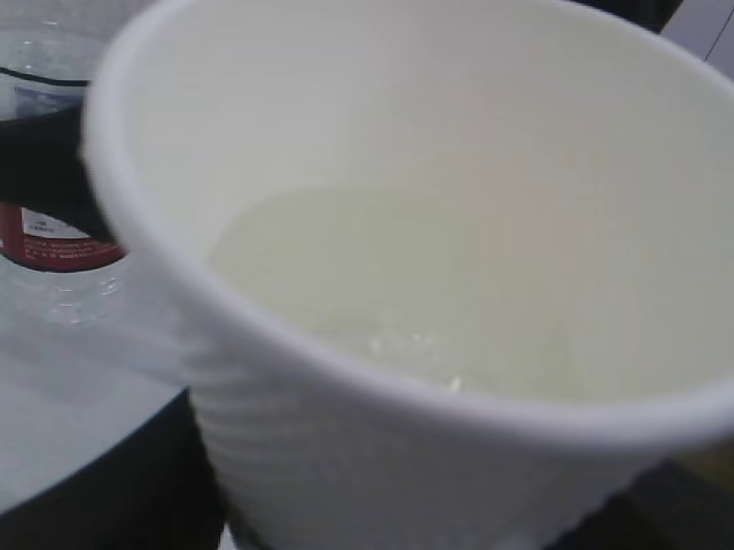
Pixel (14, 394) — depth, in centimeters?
22.8cm
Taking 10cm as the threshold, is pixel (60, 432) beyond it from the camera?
Yes
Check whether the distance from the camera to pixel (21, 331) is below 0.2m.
No
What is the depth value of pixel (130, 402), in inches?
10.0in
